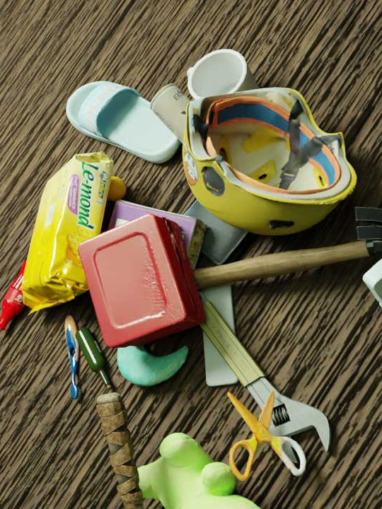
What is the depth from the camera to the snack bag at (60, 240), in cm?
99.7
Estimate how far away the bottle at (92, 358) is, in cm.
95.6
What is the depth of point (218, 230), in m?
0.932
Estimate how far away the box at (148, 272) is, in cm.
87.5
